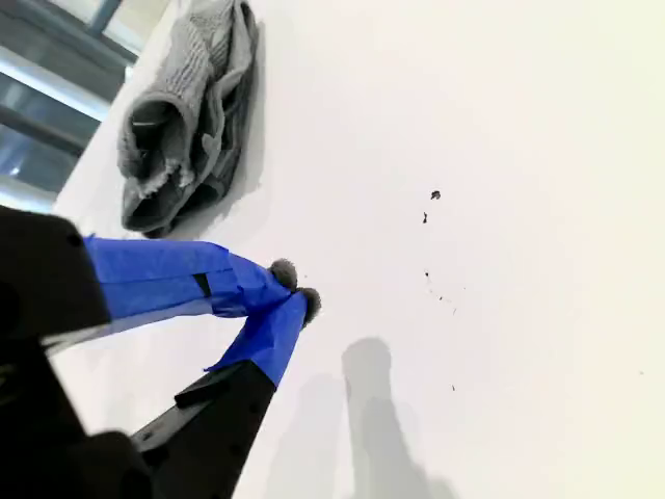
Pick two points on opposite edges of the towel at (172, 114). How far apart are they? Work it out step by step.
True size ≈ 6.5 cm
Edges: (130, 108), (244, 125)
Apparent size = sqrt((244 - 130)^2 + (125 - 108)^2) = 115 px
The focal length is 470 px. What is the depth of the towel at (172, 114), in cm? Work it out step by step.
Depth = focal length * true size / apparent size = 470 * 6.5 / 115 = 26.6 cm
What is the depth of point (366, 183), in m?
0.19
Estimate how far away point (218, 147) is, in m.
0.26
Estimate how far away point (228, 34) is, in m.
0.31
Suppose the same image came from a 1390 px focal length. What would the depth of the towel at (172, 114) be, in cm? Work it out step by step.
Depth = focal length * true size / apparent size = 1390 * 6.5 / 115 = 78.6 cm
